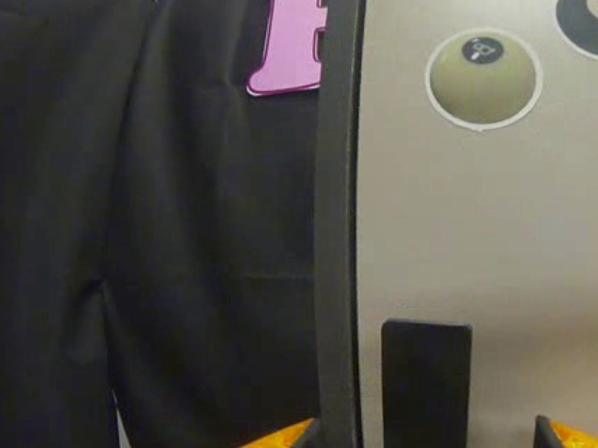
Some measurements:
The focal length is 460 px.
From the viewpoint of this photo, point (590, 263) is 14.4cm away.
From the lens, point (527, 102) is about 15.8cm away.
The distance of point (590, 263) from point (289, 182) is about 74.9cm.
Measured from the camera, point (193, 7) is 102.6cm away.
The estimated depth of point (186, 254) from the camera is 94.8cm.
Point (164, 244) is at a depth of 96.8cm.
